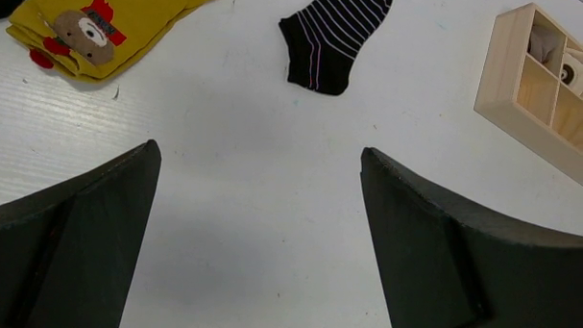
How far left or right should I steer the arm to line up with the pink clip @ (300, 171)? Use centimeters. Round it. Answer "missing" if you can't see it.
missing
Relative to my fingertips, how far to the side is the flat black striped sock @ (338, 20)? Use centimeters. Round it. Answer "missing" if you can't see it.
right by 8 centimetres
